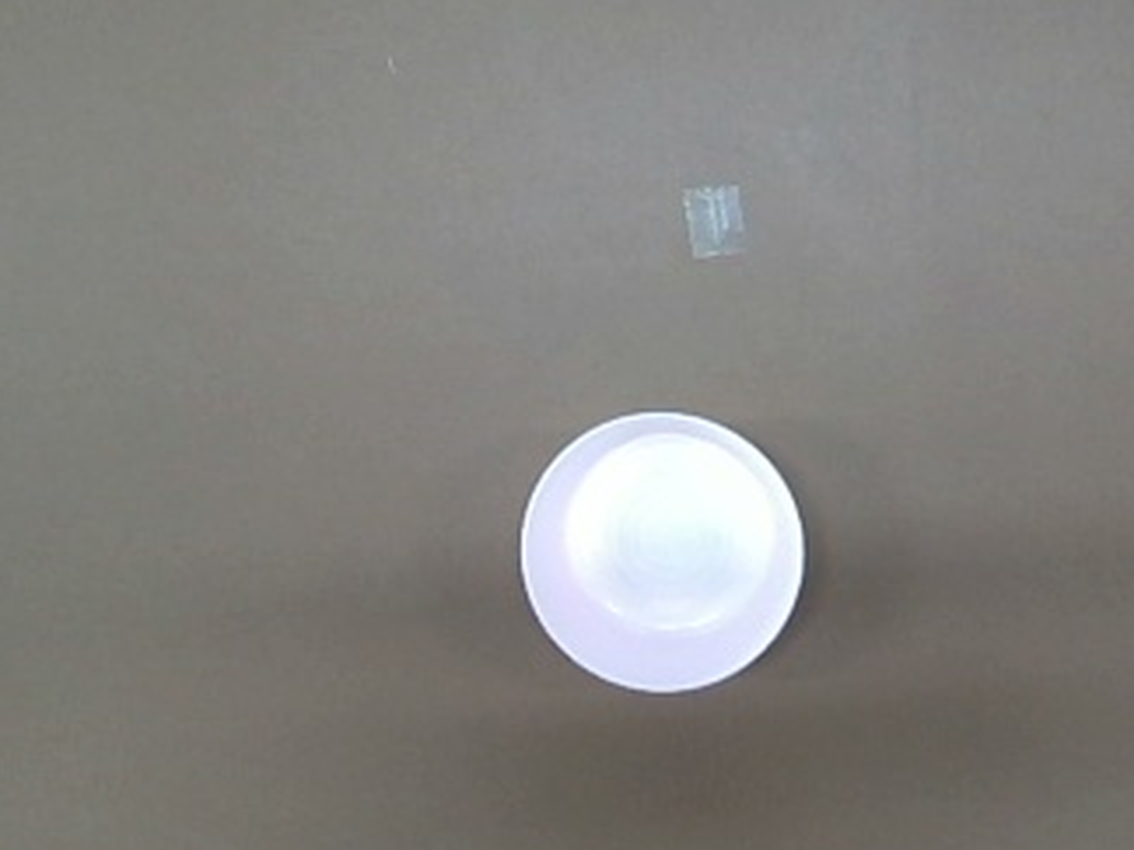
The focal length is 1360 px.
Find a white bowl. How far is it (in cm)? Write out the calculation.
Position in the image: (663, 547)
Edges: (523, 552), (803, 552)
Apparent span = 803 − 523 = 280 px
Physical span ≈ 12.3 cm
Distance from the camera = focal length × physical span / apparent span = 1360 × 12.3 / 280 = 59.7 cm
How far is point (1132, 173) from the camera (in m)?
0.595
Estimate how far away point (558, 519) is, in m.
0.605
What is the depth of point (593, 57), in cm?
60.1
